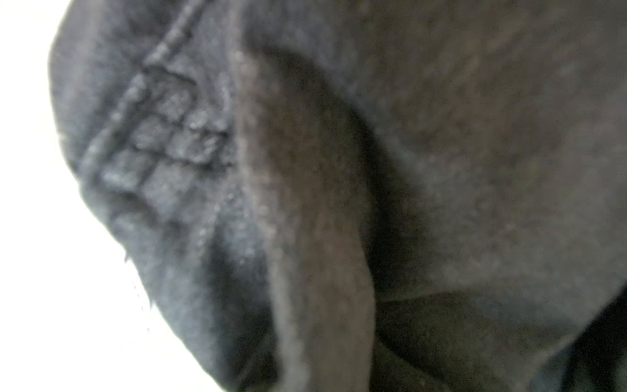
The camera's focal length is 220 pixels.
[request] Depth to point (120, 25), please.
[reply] 4.9 cm.
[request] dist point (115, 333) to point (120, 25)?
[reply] 21.5 cm.
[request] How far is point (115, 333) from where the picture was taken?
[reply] 16.9 cm.
